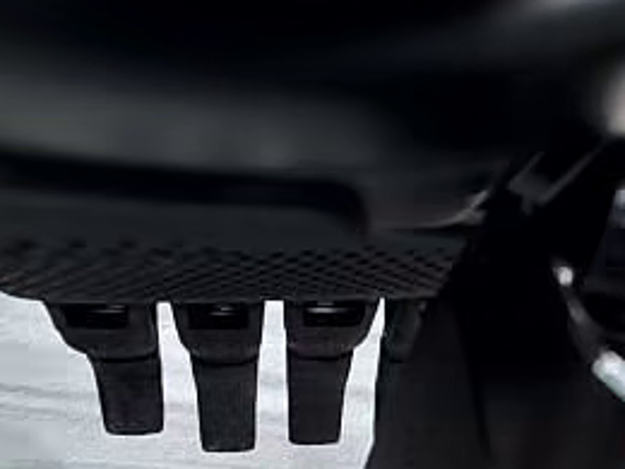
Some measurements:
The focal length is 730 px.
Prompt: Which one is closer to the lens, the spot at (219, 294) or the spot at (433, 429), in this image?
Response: the spot at (433, 429)

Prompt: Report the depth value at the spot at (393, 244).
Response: roughly 7.6 centimeters

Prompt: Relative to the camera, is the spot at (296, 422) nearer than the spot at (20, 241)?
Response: no

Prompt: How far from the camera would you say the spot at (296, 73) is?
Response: roughly 5.6 centimeters

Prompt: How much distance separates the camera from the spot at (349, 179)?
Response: roughly 6.3 centimeters

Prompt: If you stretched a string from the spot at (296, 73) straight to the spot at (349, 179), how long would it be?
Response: roughly 1.1 centimeters

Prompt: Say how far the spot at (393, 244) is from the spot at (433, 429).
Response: roughly 2.0 centimeters

